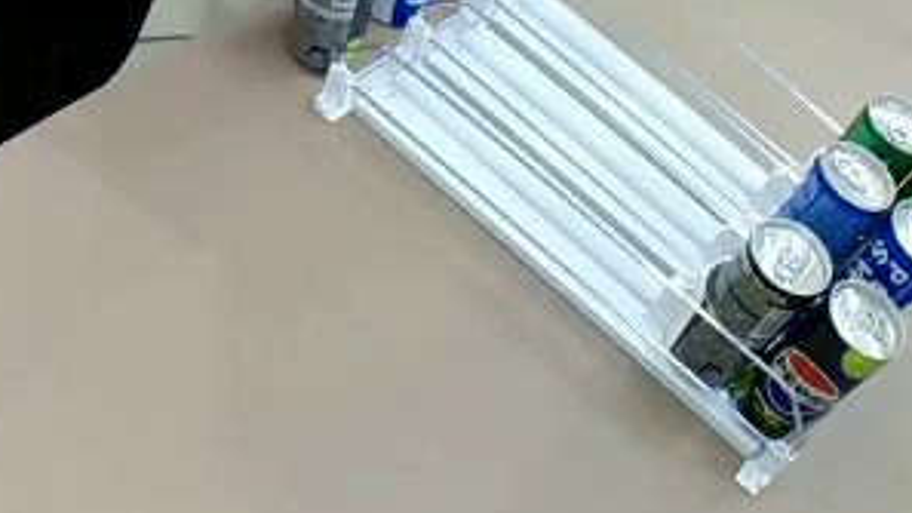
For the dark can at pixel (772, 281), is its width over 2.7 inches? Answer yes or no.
No.
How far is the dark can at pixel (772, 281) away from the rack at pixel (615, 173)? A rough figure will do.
Looks like 0.20 metres.
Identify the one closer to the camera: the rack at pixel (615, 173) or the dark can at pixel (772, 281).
Should be the dark can.
